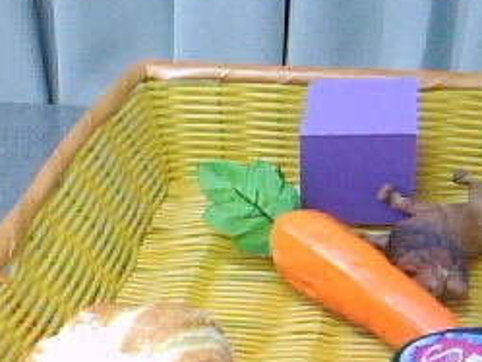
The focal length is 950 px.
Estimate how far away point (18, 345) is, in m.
0.421
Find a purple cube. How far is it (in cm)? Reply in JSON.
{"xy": [359, 130], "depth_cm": 50.3}
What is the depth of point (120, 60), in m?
0.776
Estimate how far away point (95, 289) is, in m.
0.488
